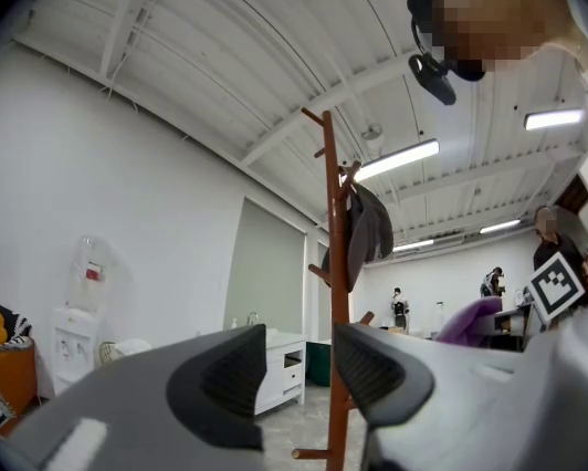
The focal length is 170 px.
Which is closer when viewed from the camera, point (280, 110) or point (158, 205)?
point (158, 205)

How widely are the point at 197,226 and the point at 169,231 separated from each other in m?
0.27

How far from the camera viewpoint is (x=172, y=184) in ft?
4.58

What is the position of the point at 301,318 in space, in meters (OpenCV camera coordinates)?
(0.106, 1.313, 2.426)

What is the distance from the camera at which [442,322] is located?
304.1 cm

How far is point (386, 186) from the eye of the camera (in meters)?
2.31

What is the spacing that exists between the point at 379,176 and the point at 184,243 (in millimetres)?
2535

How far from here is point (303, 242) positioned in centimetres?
292.5

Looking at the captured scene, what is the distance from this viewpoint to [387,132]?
1.54 m

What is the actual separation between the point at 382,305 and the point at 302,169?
13.647 feet

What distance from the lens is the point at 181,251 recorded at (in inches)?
52.89

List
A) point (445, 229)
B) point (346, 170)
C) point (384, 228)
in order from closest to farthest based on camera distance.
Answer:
point (384, 228)
point (346, 170)
point (445, 229)

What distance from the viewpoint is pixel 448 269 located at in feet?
11.04

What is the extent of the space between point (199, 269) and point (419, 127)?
8.900ft

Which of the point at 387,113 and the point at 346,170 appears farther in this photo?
the point at 387,113

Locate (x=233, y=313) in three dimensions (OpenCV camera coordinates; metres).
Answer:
(-0.631, 0.802, 1.571)

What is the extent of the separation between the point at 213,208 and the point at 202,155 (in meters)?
0.67

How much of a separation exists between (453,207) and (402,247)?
1527 millimetres

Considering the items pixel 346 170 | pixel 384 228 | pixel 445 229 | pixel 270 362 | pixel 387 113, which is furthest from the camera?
pixel 445 229

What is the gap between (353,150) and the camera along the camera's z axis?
183.7 centimetres

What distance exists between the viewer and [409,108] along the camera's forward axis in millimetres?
1235

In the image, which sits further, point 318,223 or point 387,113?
point 318,223

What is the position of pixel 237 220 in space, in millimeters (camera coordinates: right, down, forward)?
(-667, -178, 1901)
